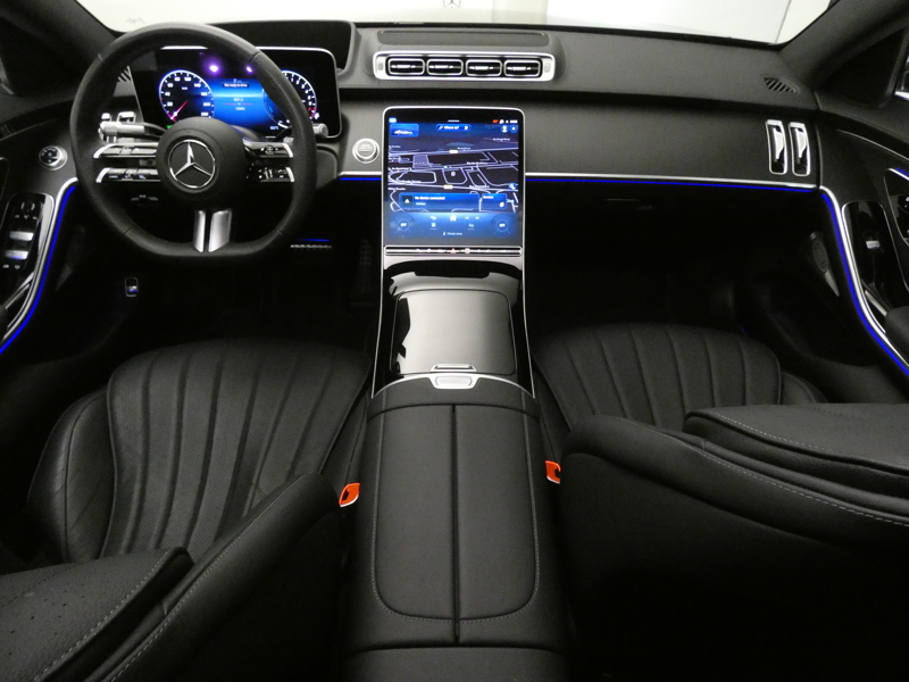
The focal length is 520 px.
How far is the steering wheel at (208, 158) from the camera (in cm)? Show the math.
Edge pixels: (71, 143), (315, 143)
Physical size: about 38.1 cm
Apparent size = 315 - 71 = 244 px
Depth = focal length * physical size / apparent size = 520 * 38.1 / 244 = 81.2 cm
